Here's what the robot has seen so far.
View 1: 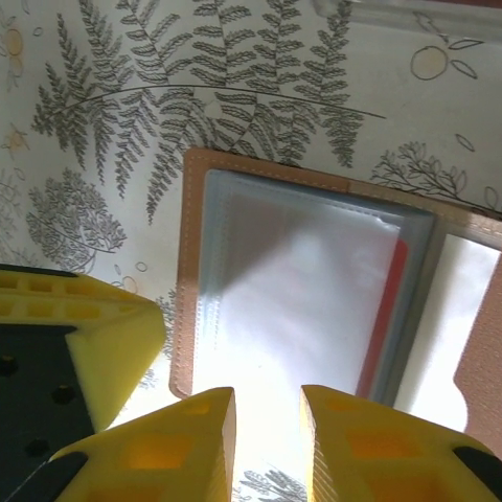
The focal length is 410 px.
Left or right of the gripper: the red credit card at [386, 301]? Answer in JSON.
{"estimate": "right"}

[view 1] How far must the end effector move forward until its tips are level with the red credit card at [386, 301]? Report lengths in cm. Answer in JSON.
{"estimate_cm": 2.0}

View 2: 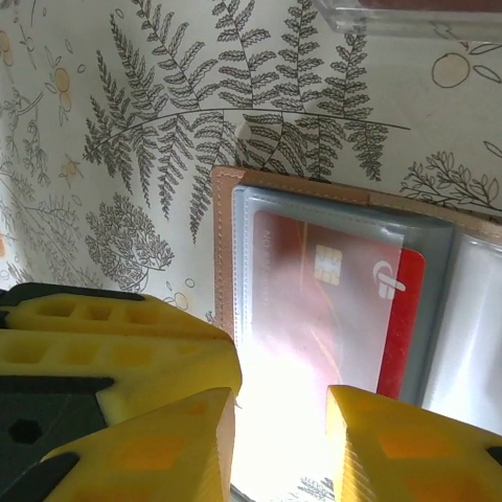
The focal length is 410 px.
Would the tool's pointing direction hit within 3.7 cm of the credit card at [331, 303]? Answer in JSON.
{"estimate": true}

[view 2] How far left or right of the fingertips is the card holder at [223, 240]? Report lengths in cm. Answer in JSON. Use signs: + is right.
{"right_cm": -2.0}

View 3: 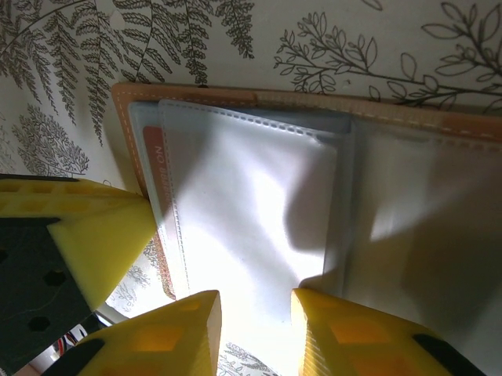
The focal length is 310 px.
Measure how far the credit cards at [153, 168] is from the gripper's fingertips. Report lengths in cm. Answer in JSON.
{"estimate_cm": 5.7}

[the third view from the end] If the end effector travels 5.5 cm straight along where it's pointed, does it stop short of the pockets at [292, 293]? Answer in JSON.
{"estimate": false}

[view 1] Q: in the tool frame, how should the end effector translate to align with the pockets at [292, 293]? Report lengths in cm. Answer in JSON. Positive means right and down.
{"right_cm": 0.7, "down_cm": -1.0}

